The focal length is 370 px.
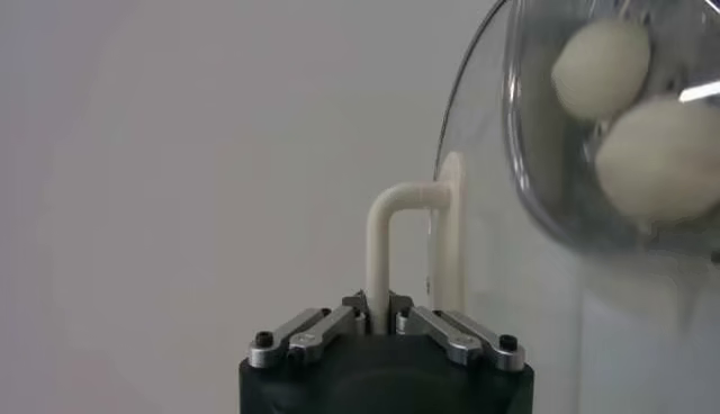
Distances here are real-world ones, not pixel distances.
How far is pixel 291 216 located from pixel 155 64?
0.31m

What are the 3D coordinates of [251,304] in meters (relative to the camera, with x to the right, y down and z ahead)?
(-0.172, 0.149, 0.575)

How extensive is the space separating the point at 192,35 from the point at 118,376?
54.5cm

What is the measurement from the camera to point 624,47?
0.874ft

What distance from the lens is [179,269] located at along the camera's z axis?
1.893 ft

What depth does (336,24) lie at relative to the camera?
1.815 feet

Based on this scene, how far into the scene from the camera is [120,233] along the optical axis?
1.892 feet

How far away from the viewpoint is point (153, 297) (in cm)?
57.9

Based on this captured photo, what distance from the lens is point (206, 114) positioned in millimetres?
565

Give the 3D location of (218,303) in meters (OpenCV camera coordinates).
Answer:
(-0.224, 0.148, 0.577)

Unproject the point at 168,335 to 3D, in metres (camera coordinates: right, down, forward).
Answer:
(-0.306, 0.201, 0.581)

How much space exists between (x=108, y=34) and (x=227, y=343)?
0.51 m

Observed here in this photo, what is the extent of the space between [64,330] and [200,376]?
0.756 ft

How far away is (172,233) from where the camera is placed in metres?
0.58

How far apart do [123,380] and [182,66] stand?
1.645ft

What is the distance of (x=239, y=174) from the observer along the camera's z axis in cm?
57.0

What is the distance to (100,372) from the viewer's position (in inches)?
22.99

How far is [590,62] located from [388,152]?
31.4 cm
